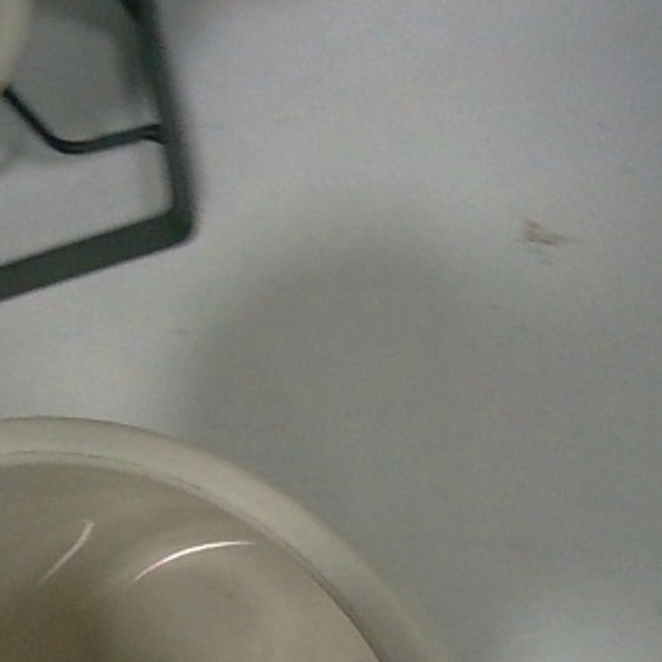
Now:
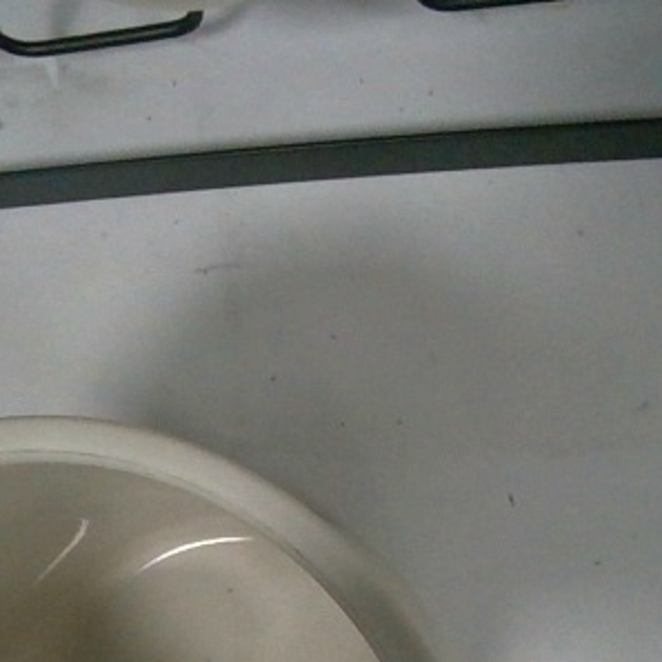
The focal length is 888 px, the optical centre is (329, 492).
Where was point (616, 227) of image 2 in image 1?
[17, 352]
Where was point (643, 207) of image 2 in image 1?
[33, 333]
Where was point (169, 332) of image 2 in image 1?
out of view
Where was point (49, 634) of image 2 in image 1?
moved
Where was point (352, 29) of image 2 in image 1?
out of view
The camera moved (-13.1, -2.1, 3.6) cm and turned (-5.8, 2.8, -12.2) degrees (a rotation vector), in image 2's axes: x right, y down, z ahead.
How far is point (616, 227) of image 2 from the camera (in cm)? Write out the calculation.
Match in image 1: (17, 352)
Lens distortion: small
Without the rotation = (17, 352) rotated by (5.8, -2.8, 12.2) degrees = (7, 184)
Shift in x = 7 − 616 = -609 px
Pixels from centre = 7 − 329 = -322 px
Depth = (focal length × move right − pixels from centre × move ahead) ÷ shift = (888 × (-13.1) − (-322) × 3.6) ÷ (-609) = (-11632.8 − (-1159.2)) ÷ (-609) = -10473.6 ÷ (-609) = 17.2 cm
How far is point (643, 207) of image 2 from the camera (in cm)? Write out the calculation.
Match in image 1: (33, 333)
Lens distortion: small
Without the rotation = (33, 333) rotated by (5.8, -2.8, 12.2) degrees = (28, 168)
Shift in x = 28 − 643 = -615 px
Pixels from centre = 28 − 329 = -301 px
Depth = (focal length × move right − pixels from centre × move ahead) ÷ shift = (888 × (-13.1) − (-301) × 3.6) ÷ (-615) = (-11632.8 − (-1083.6)) ÷ (-615) = -10549.2 ÷ (-615) = 17.2 cm
